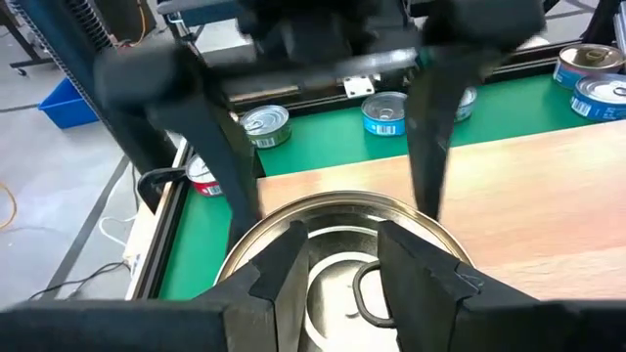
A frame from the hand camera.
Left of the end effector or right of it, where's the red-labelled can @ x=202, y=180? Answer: left
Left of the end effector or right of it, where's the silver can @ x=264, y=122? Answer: left
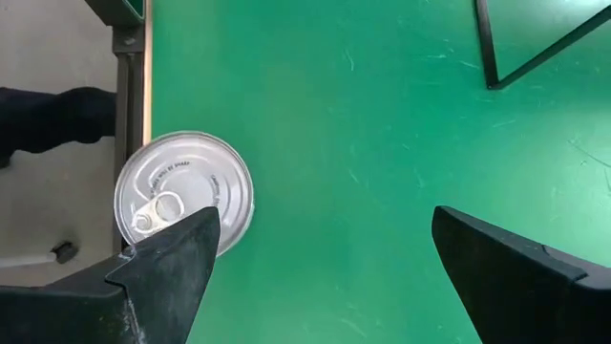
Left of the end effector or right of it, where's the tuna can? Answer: left
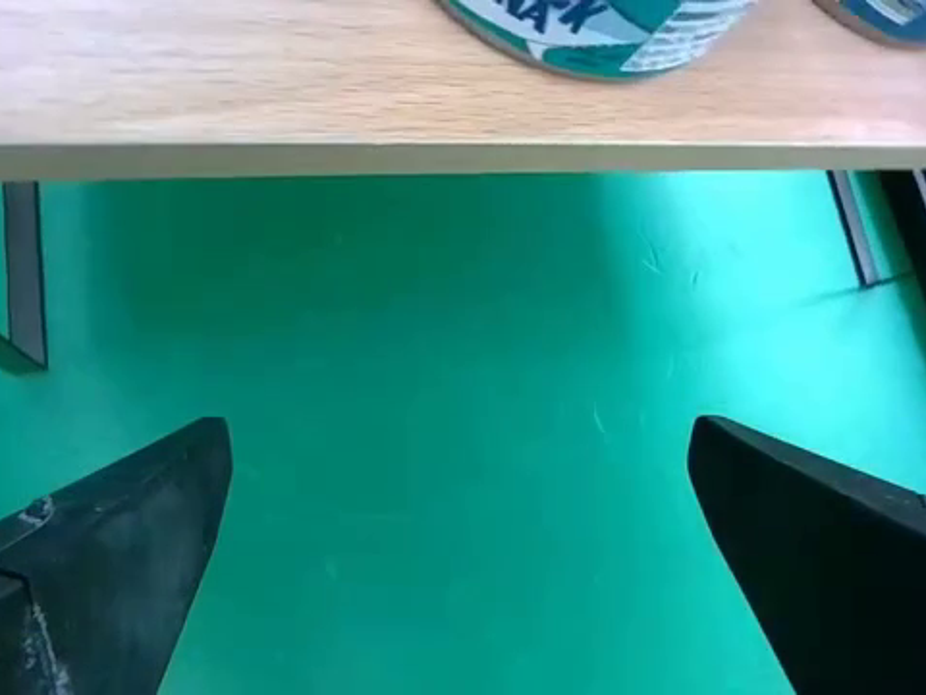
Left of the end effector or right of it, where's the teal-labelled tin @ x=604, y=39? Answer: right
